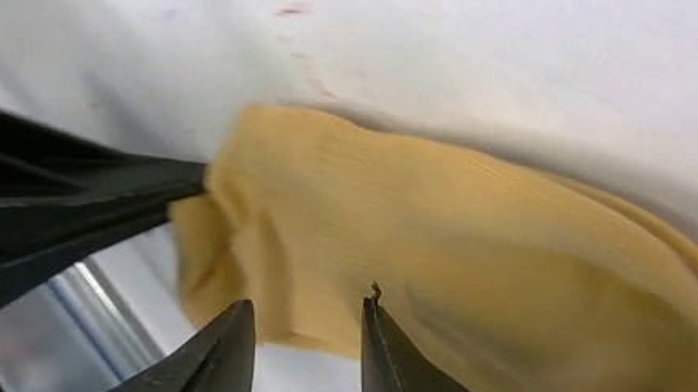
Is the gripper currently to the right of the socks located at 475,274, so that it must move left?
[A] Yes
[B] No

[B] No

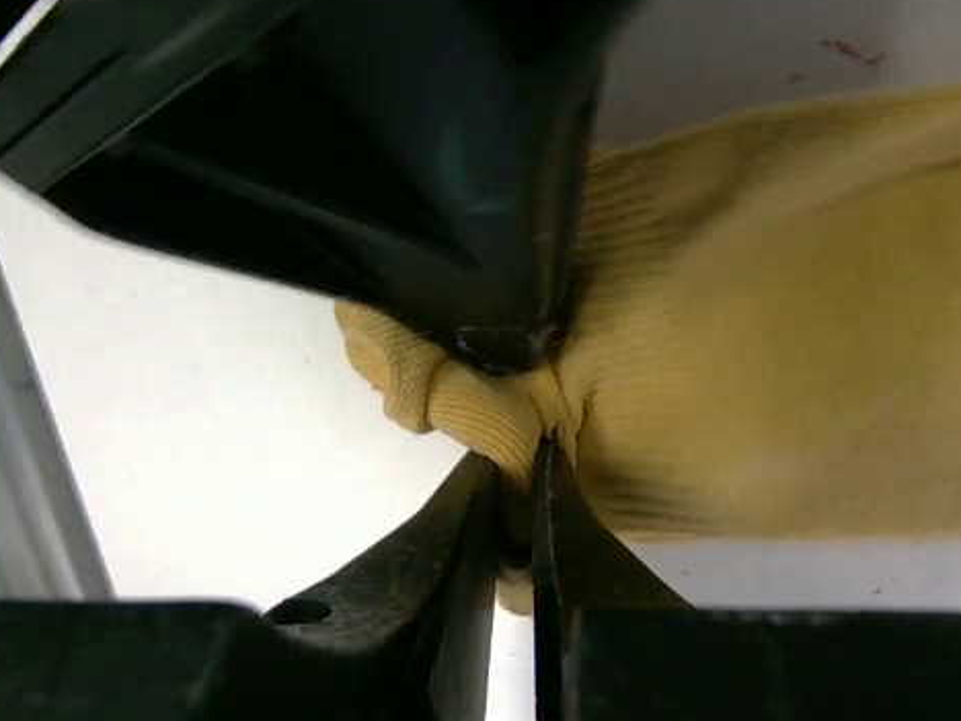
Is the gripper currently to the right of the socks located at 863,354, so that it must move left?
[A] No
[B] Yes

[A] No

